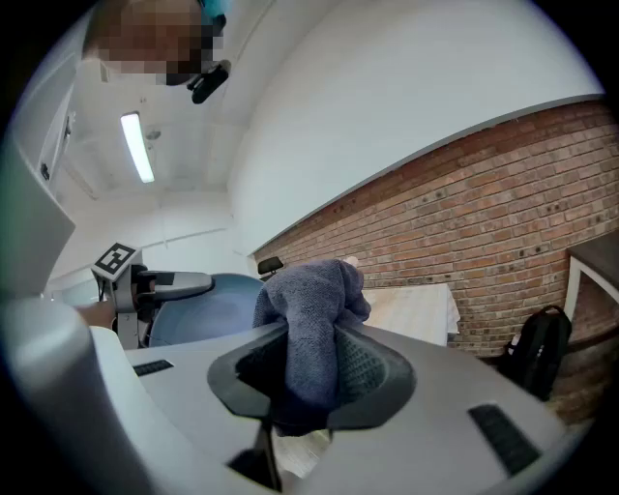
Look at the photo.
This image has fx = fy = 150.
Operator: Compute the depth of the spot at pixel (239, 252) in camera coordinates. Round it.
Robot: about 11ft
Operator: What's the depth of the spot at pixel (242, 261) in this frame? Round it.
Robot: about 11ft
Operator: Estimate the camera's range to the spot at pixel (405, 291). Round it.
Robot: about 3ft
Operator: How far does the camera sit from the spot at pixel (300, 220)? Round it.
Robot: about 5ft
Operator: What is the direct line distance between the spot at pixel (239, 252) and the spot at pixel (278, 135)? Round it.
Robot: about 9ft
Operator: Which one is closer to the lens, the spot at pixel (270, 144) or the spot at pixel (187, 152), in this image?
Robot: the spot at pixel (270, 144)
Operator: Work out how far the spot at pixel (278, 135) is from the camera's viewpoint. Round it.
Robot: about 5ft
